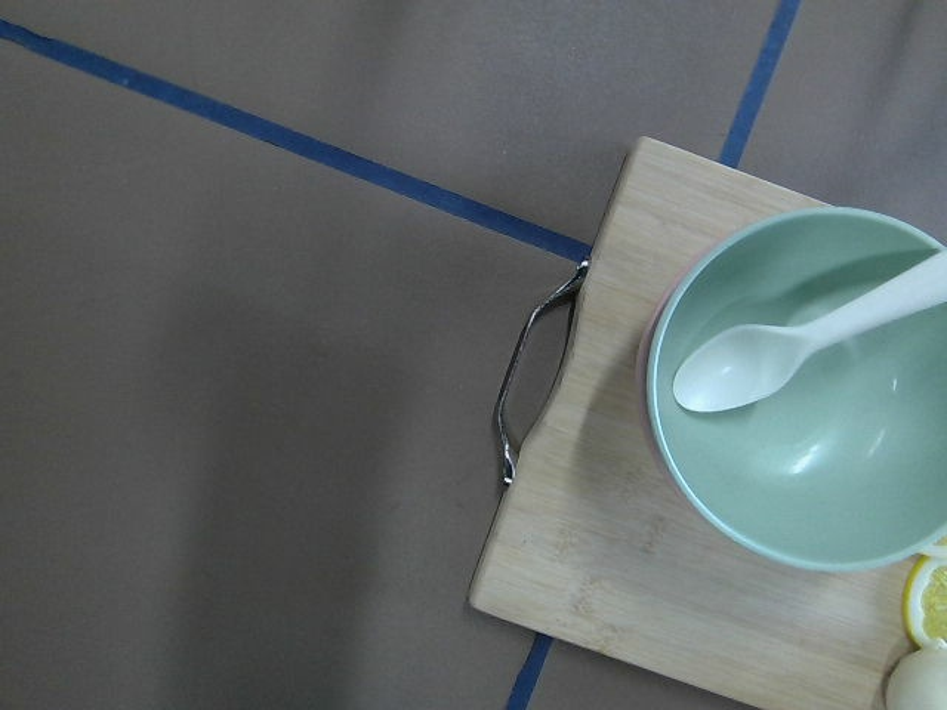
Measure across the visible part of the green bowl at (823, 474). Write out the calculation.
Actual size ≈ 13.2 cm
Edges: (795, 212), (795, 565)
Size in the image = 565 - 212 = 353 px
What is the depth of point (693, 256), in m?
0.322
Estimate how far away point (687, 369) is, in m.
0.297
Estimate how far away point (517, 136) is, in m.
0.332
